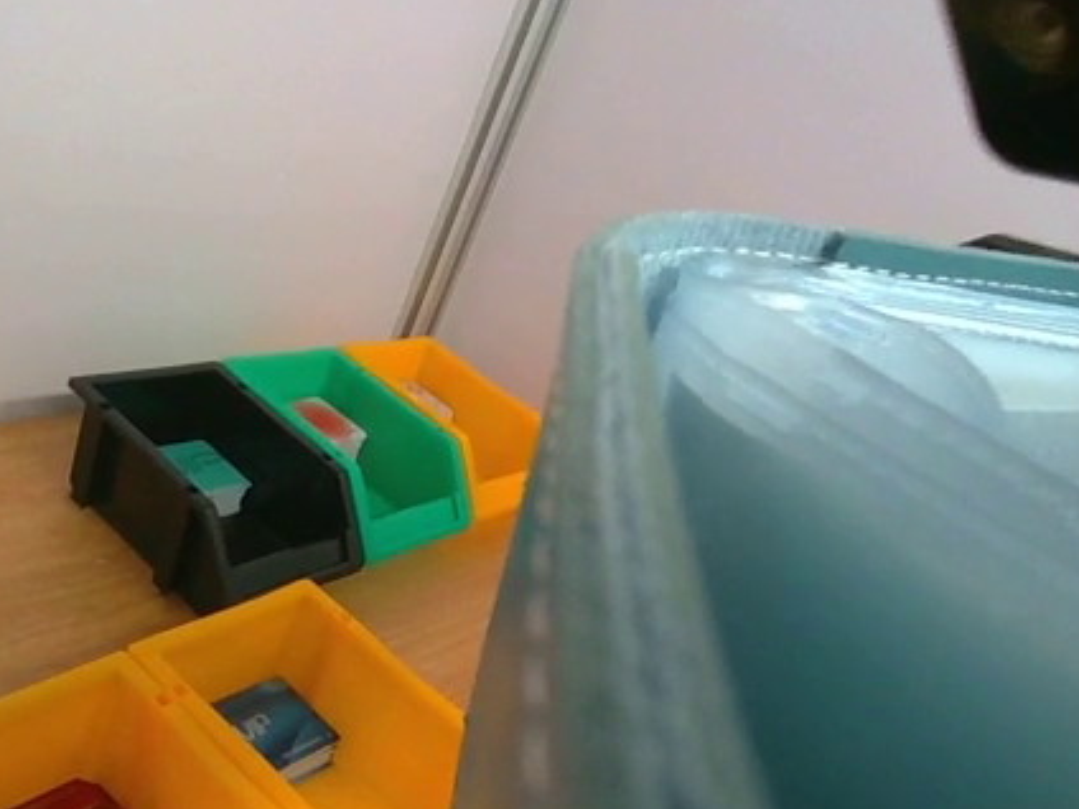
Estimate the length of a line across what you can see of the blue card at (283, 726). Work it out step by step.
Actual span ≈ 5.9 cm
Edges: (245, 689), (323, 766)
Span in pixels = sqrt((323 - 245)^2 + (766 - 689)^2) = 110 px
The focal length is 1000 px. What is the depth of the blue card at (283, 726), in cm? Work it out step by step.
Depth = focal length * actual span / span in pixels = 1000 * 5.9 / 110 = 53.6 cm
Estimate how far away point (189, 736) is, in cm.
42.6
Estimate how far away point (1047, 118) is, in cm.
11.7
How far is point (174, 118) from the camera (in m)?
0.65
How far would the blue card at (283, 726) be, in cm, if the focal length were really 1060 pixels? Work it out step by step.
Depth = focal length * actual span / span in pixels = 1060 * 5.9 / 110 = 56.9 cm
